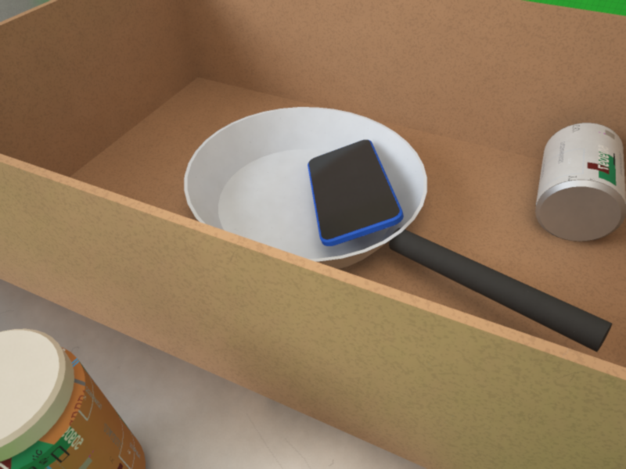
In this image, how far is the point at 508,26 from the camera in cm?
46.7

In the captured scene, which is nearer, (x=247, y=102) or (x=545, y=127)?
(x=545, y=127)

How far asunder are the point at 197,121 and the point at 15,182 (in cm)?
34.4

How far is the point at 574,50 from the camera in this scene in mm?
456

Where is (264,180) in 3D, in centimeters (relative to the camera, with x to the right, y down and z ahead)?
(-5.4, -6.1, 51.0)

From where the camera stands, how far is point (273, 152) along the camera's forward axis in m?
0.544

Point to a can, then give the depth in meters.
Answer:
(582,183), 0.407 meters

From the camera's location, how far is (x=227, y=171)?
50.8cm

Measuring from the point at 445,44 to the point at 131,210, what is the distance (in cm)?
40.8

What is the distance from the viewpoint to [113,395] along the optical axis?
0.342 metres

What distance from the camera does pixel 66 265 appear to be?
0.330m

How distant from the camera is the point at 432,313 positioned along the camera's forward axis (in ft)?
0.643

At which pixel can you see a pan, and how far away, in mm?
(278, 210), 476 mm

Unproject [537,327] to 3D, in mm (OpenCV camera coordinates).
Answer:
(189, 79, 385)

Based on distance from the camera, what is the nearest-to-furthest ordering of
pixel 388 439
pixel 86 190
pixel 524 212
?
pixel 86 190
pixel 388 439
pixel 524 212

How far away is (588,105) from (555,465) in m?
0.394

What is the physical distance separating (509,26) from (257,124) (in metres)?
0.286

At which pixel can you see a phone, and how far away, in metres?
(351, 194), 0.441 metres

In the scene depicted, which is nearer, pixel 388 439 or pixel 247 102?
pixel 388 439

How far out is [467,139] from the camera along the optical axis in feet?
1.866
